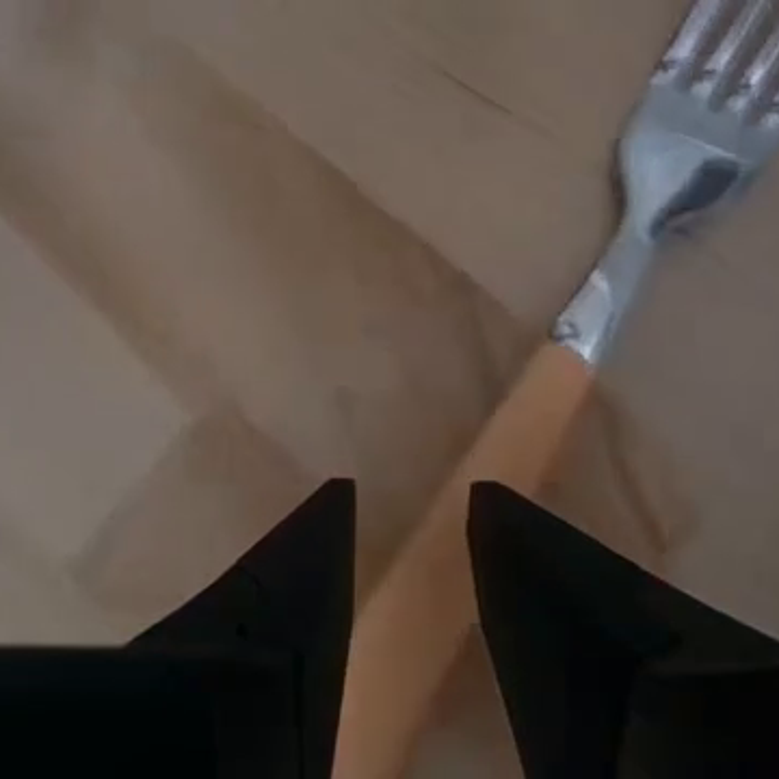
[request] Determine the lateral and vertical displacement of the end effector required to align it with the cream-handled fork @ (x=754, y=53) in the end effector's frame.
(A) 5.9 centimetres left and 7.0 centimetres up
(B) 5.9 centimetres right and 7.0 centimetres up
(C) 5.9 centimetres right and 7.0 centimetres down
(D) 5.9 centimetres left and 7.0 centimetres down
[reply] (B)
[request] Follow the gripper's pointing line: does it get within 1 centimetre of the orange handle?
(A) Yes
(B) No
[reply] (B)
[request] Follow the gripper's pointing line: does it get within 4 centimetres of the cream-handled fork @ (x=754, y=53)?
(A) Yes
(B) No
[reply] (B)
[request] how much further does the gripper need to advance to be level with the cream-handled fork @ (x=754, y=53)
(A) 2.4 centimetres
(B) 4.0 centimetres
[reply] (B)
